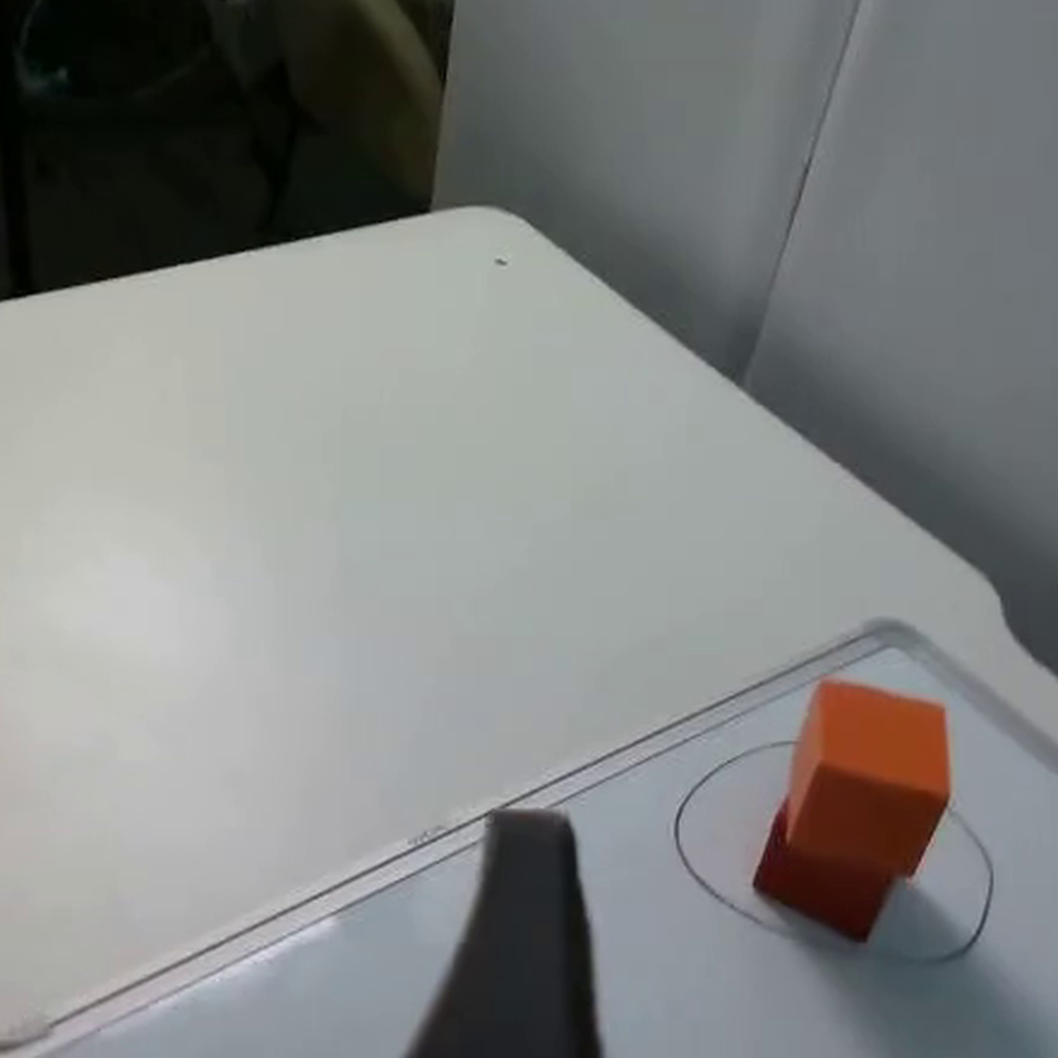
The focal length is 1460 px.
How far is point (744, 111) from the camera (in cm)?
95.5
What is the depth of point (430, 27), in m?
1.990
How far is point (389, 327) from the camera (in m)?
0.956
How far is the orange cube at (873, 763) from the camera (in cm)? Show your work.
Physical size ≈ 6.8 cm
Edges: (850, 865), (890, 694)
Size in the image = √((890 - 850)² + (865 - 694)²) = 176 px
Depth = focal length × physical size / size in the image = 1460 × 6.8 / 176 = 56.4 cm
